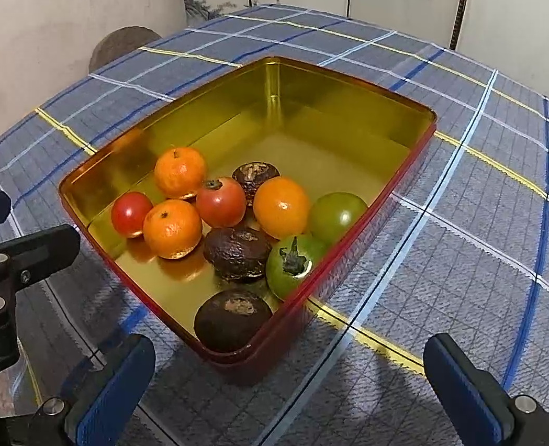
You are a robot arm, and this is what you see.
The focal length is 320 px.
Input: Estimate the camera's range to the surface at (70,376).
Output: 15 centimeters.
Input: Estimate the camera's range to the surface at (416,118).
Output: 24 centimeters.
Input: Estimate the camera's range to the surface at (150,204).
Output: 21 centimeters.
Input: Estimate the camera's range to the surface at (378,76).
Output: 37 centimeters.
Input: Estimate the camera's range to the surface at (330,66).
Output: 38 centimeters.
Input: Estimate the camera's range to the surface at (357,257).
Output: 19 centimeters.
